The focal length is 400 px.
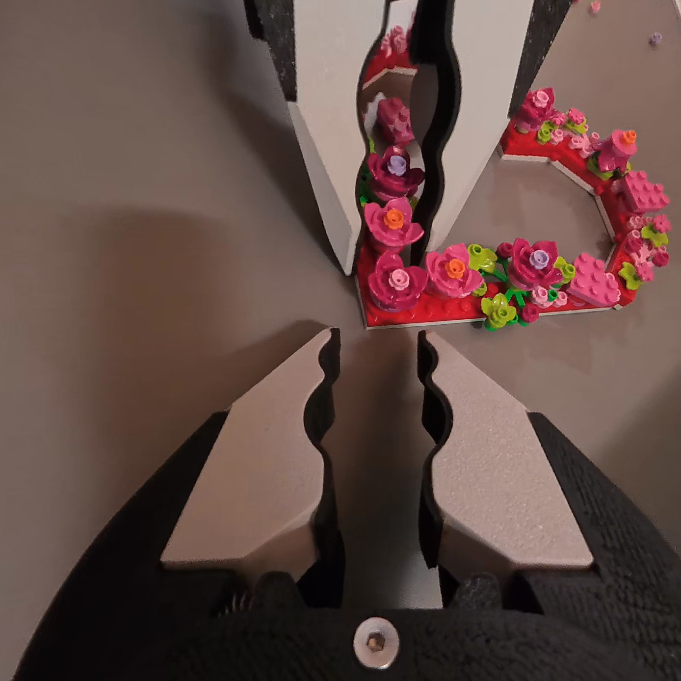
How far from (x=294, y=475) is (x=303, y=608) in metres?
0.026

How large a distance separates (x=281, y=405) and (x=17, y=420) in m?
0.093

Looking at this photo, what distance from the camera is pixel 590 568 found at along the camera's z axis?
5.6cm

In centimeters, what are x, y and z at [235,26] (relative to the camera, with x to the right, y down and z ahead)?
(-5.0, -15.5, 21.6)

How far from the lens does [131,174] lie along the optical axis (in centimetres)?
17.3

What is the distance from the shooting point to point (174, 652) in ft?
0.160

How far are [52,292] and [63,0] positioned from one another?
14.5 cm

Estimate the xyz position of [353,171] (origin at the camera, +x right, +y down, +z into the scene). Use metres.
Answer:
(0.005, -0.056, 0.138)

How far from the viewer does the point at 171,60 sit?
0.200 metres

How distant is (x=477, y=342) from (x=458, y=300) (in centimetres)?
2.1

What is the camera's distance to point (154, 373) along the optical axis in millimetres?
145

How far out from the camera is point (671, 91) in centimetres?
27.7

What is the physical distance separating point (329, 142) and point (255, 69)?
109 mm

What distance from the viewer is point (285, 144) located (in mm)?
194

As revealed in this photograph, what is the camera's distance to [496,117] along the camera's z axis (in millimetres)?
133

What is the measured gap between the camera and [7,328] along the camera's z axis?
0.143 m

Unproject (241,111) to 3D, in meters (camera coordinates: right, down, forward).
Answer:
(-0.044, -0.104, 0.196)

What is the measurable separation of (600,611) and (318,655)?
40 millimetres
